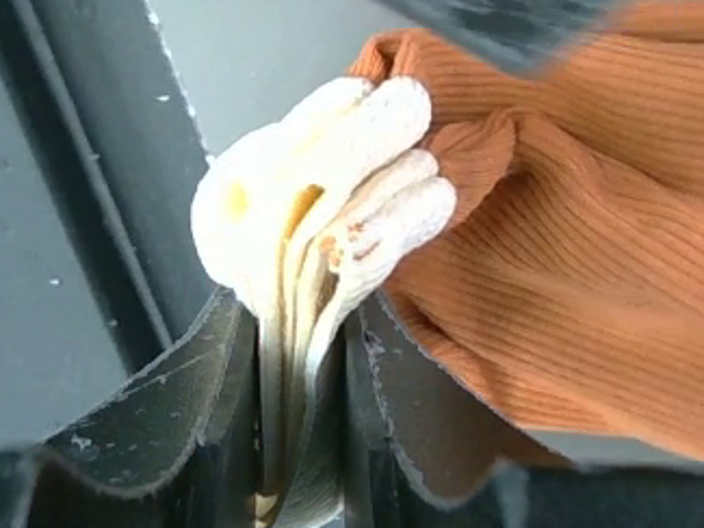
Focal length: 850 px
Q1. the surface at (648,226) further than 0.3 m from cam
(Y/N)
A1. N.

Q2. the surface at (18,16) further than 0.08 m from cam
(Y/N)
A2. Y.

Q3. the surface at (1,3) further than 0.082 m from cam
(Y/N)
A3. Y.

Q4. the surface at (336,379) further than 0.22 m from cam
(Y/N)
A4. N.

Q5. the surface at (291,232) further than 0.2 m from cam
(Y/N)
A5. N.

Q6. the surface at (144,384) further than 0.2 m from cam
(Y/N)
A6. N.

